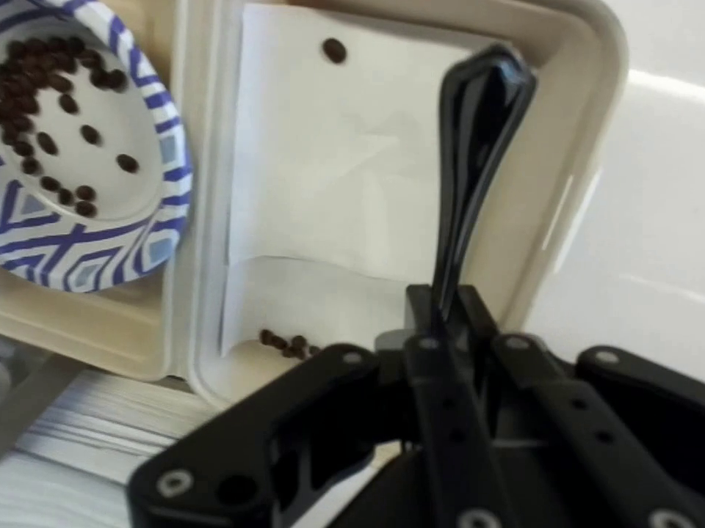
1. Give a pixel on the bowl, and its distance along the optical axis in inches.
column 65, row 253, 11 inches
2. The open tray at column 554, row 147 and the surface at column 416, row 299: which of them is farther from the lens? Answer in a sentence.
Of the open tray at column 554, row 147 and the surface at column 416, row 299, the one farther from the camera is the open tray at column 554, row 147.
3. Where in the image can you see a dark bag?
I don't see any dark bag in this image.
